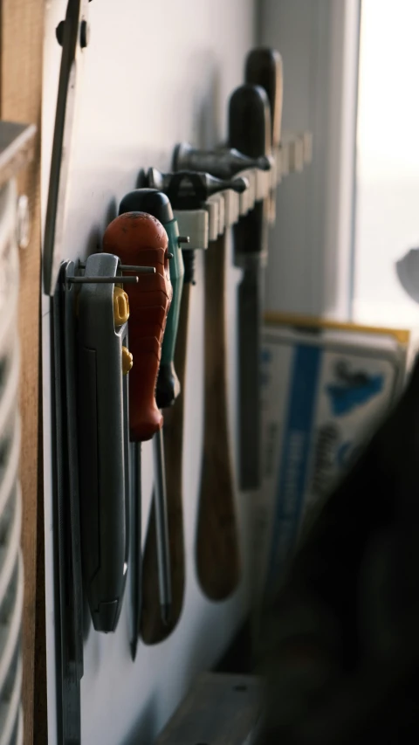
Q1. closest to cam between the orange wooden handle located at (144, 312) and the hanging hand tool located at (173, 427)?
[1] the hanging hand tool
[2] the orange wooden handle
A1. [2]

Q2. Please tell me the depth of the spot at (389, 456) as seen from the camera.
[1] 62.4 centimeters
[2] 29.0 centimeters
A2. [1]

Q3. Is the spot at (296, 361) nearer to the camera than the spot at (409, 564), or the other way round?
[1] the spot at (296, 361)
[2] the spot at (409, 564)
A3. [2]

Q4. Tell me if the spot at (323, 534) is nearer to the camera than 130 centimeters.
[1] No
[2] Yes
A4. [2]

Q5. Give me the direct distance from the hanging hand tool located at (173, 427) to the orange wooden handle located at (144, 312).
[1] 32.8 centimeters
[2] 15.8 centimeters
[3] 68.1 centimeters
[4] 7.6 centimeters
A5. [2]

